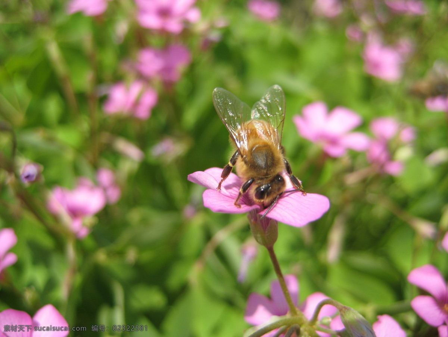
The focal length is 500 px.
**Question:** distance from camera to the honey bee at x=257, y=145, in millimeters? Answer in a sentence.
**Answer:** The distance from the camera to the honey bee at x=257, y=145 is 60 millimeters.

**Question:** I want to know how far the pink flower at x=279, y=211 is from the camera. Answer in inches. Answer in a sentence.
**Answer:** The camera sees the pink flower at x=279, y=211 at a depth of 2.1 inches.

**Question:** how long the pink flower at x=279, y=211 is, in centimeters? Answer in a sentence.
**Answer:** The longest measurement of the pink flower at x=279, y=211 is around 1.5 centimeters.

